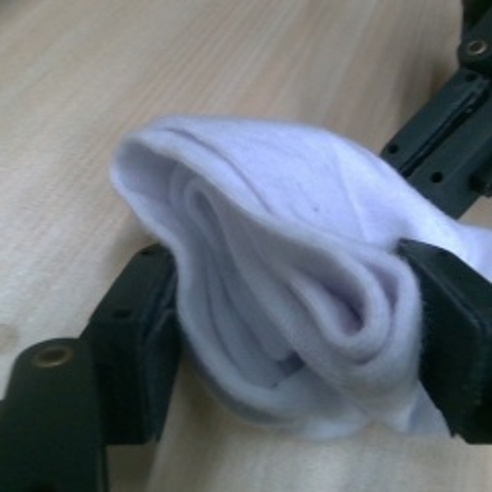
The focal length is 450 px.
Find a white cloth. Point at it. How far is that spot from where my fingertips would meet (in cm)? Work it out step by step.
Where the fingertips would meet: pixel (284, 275), depth ≈ 11.4 cm
White cloth: pixel (279, 212), depth ≈ 8.1 cm
Forward = object depth - fingertip depth = 8.1 - 11.4 = -3.3 cm
Right of the fingertips ≈ -0.4 cm
Down from the fingertips ≈ -1.4 cm
Total distance = √(forward² + right² + down²) = √((-3.3)² + (-0.4)² + (-1.4)²) = 3.6 cm
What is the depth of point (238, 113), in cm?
14.3
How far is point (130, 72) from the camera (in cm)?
13.2
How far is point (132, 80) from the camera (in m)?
0.131
